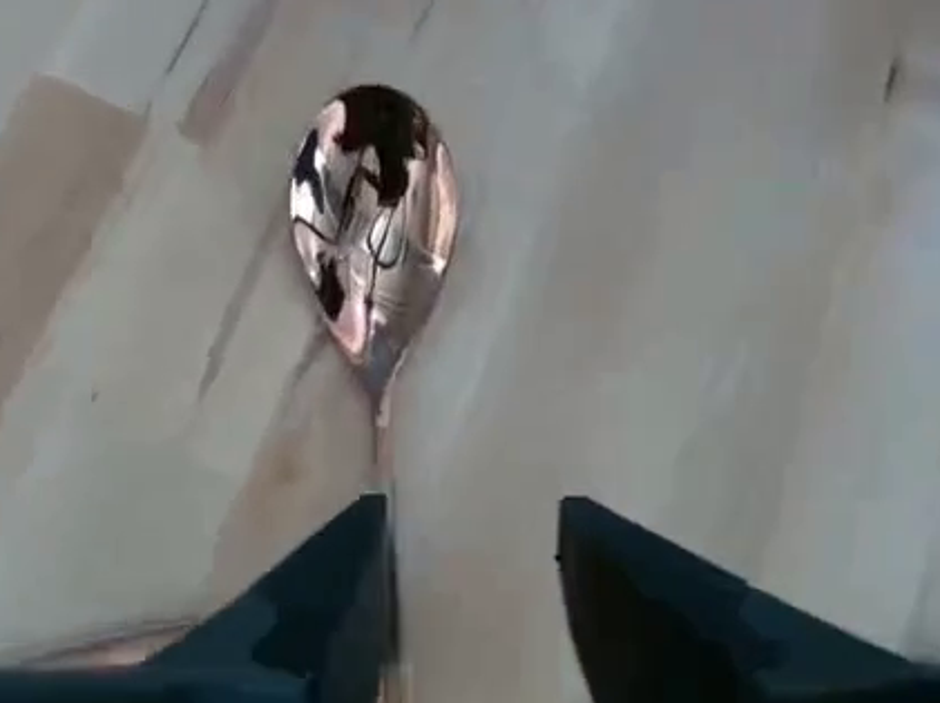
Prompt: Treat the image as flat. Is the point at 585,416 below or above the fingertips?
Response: Above.

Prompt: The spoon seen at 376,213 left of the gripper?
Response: Yes.

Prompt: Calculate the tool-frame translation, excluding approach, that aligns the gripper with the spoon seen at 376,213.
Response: Left: 21mm / up: 40mm.

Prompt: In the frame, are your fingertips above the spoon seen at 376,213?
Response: No.

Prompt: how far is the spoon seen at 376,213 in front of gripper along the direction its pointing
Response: 84mm.

